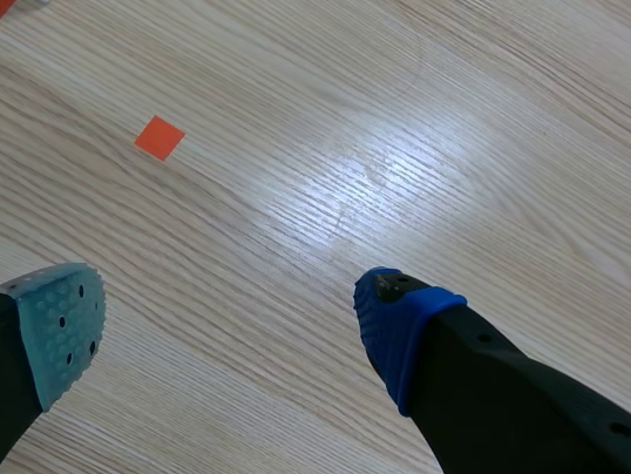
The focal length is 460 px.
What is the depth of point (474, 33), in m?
0.30
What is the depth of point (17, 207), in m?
0.23
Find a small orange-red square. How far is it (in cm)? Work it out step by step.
Location: (160, 137)
Opposite edges: (150, 153), (169, 123)
Span in pixels = √((169 − 150)² + (153 − 123)²) = 36 px
Actual span ≈ 2.0 cm
Distance = focal length × actual span / span in pixels = 460 × 2.0 / 36 = 25.6 cm
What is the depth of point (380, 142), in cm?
27.3
